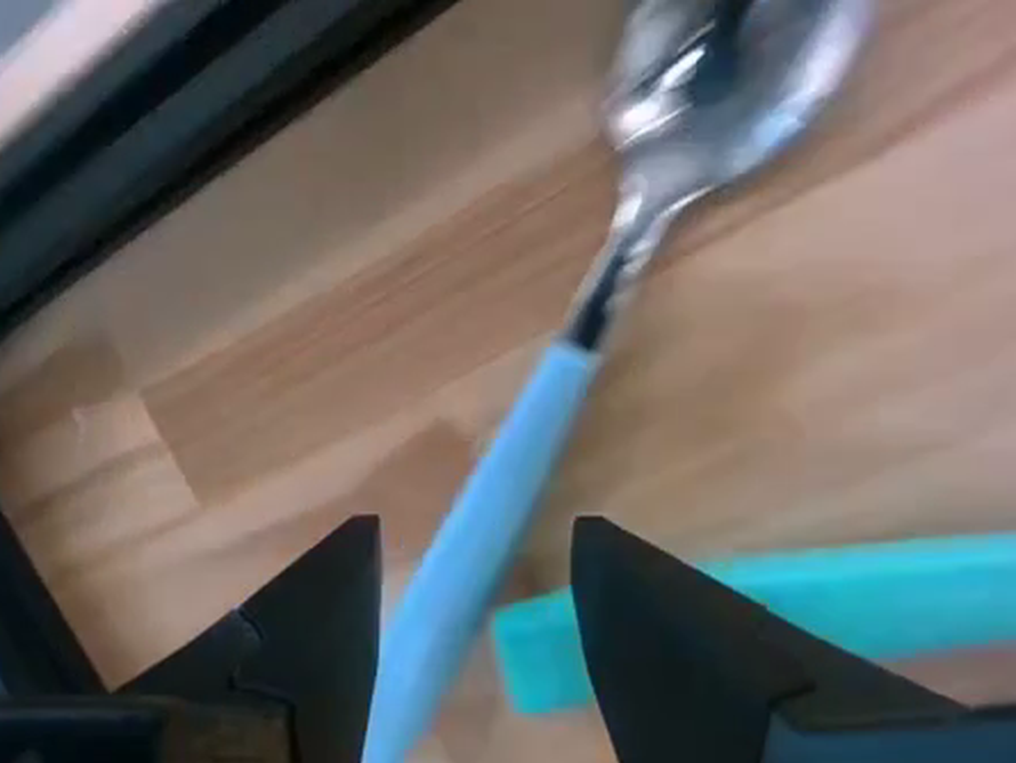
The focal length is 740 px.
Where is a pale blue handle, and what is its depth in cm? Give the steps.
Pixel: (437, 617)
Edges: (434, 541), (500, 574)
Size in pixels = sqrt((500 - 434)^2 + (574 - 541)^2) = 74 px
Real size ≈ 1.3 cm
Distance from the camera = focal length * real size / size in pixels = 740 * 1.3 / 74 = 13.0 cm
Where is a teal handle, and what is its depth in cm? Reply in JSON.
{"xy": [930, 595], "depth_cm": 11.1}
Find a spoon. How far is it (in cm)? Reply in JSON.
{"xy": [731, 67], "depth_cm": 10.9}
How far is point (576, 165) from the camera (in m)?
0.120
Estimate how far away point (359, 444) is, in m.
0.140
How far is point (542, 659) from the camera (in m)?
0.125
